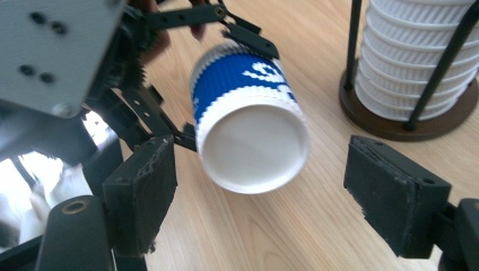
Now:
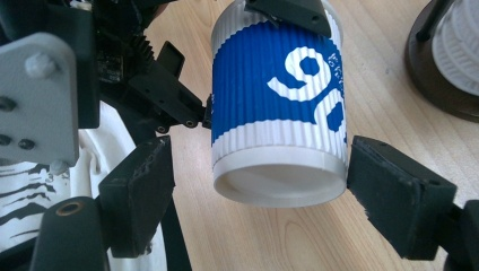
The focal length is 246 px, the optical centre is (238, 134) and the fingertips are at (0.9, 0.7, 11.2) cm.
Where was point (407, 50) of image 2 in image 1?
[340, 98]
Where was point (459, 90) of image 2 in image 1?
[381, 118]
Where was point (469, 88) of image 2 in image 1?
[387, 115]
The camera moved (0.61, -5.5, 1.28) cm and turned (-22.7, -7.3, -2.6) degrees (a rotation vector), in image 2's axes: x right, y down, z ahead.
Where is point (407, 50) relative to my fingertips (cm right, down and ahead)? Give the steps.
Match in image 1: (340, 98)
Lens distortion: small
With the camera's turn undone = (340, 98) rotated by (22.7, 7.3, 2.6) degrees = (404, -14)
Disparity in y = -14 - 50 = -64 px
Pixels from centre = -14 - 134 = -148 px
Depth = (focal length · move down - pixels from centre · move ahead) / disparity = (246 · (-5.5) - (-148) · 1.28) / (-64) = (-1353 - (-189.44)) / (-64) = -1163.56 / (-64) = 18.2 cm
Right of the camera = (x - centre x) · depth / focal length = (407 - 238) · 18.2 / 246 = 12.5 cm
Down from the camera = (y - centre y) · depth / focal length = (50 - 134) · 18.2 / 246 = -6.2 cm
Offset = (right, down, depth) - fingertips = (12.5, -6.2, 18.2) - (0.9, 0.7, 11.2) = (11.6, -6.9, 7.0) cm
Between the fingers? no
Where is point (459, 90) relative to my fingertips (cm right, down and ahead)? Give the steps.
Match in image 1: (381, 118)
Lens distortion: small
With the camera's turn undone = (381, 118) rotated by (22.7, 7.3, 2.6) degrees = (450, 14)
Disparity in y = 14 - 90 = -76 px
Pixels from centre = 14 - 134 = -120 px
Depth = (focal length · move down - pixels from centre · move ahead) / disparity = (246 · (-5.5) - (-120) · 1.28) / (-76) = (-1353 - (-153.6)) / (-76) = -1199.4 / (-76) = 15.8 cm
Right of the camera = (x - centre x) · depth / focal length = (459 - 238) · 15.8 / 246 = 14.2 cm
Down from the camera = (y - centre y) · depth / focal length = (90 - 134) · 15.8 / 246 = -2.8 cm
Offset = (right, down, depth) - fingertips = (14.2, -2.8, 15.8) - (0.9, 0.7, 11.2) = (13.3, -3.5, 4.6) cm
Between the fingers? no
